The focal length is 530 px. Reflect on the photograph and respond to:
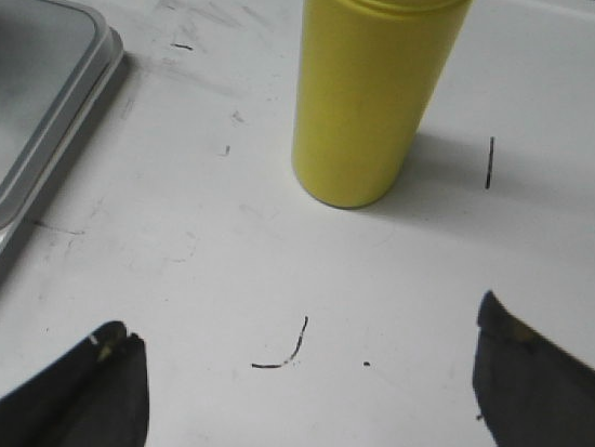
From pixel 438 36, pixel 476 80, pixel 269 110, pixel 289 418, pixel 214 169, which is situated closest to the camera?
pixel 438 36

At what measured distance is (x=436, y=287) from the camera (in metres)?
0.290

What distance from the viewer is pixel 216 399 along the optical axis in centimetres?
25.7

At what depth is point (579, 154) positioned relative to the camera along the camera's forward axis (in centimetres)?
33.5

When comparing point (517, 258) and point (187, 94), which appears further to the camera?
point (187, 94)

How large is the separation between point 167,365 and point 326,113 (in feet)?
0.469

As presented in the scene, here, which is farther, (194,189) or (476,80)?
(476,80)

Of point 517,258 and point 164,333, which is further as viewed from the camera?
point 517,258

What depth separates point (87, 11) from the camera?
0.309 metres

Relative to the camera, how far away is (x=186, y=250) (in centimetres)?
28.9

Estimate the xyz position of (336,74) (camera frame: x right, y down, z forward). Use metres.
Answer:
(0.015, -0.058, 0.204)

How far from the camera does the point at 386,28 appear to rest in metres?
0.177

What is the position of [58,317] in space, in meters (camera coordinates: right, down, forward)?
(-0.119, 0.047, 0.268)

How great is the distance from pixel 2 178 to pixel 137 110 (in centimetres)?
9.4

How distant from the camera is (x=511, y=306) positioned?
288mm

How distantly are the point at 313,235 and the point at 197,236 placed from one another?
0.210ft

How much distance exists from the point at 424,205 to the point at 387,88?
121mm

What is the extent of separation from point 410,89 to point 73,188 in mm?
196

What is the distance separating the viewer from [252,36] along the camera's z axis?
360 millimetres

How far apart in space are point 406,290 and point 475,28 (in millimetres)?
207

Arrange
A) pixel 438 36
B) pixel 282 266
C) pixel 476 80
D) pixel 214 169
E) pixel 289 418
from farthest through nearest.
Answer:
pixel 476 80 > pixel 214 169 > pixel 282 266 > pixel 289 418 > pixel 438 36

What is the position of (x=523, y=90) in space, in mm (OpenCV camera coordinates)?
(150, -89, 355)

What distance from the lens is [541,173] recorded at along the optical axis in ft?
1.074
